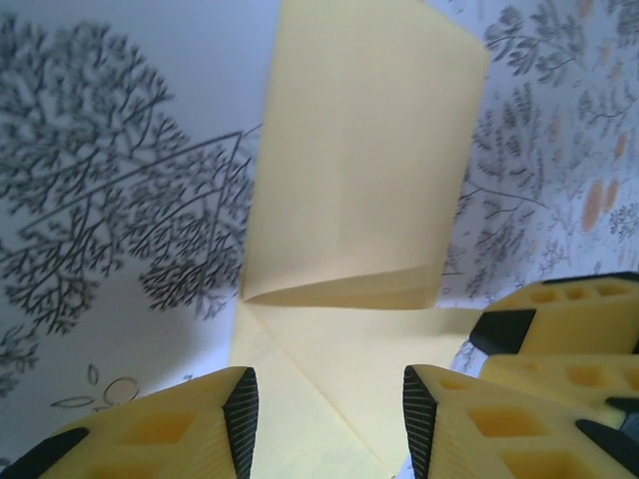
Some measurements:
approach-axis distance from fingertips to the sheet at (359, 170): 5cm
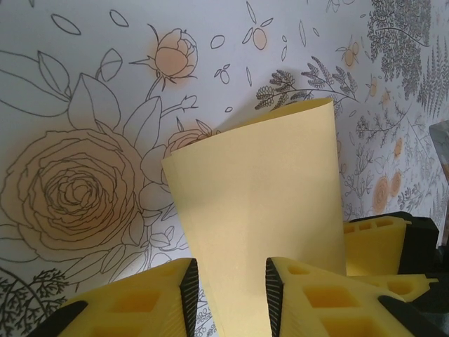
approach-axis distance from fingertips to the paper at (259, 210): 4cm
